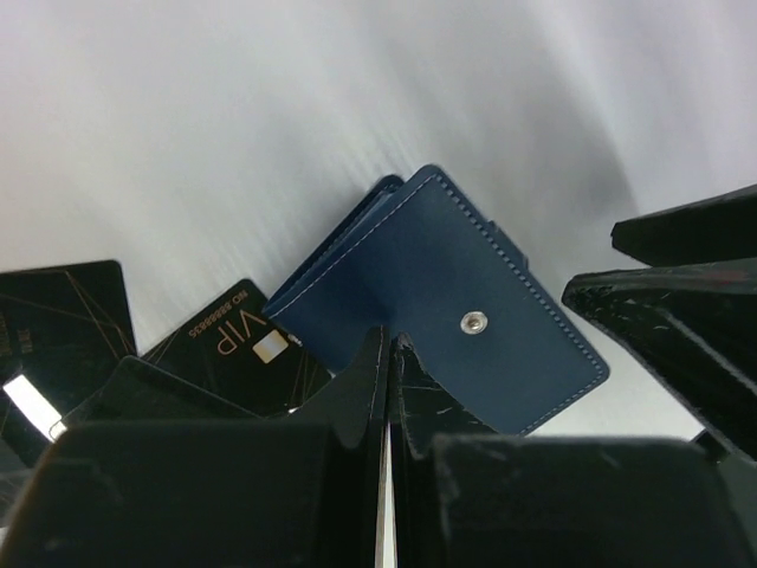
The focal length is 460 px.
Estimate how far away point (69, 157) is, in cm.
15.1
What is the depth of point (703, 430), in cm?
24.7
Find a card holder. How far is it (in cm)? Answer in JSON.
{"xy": [416, 265], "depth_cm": 15.1}
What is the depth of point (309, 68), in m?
0.17
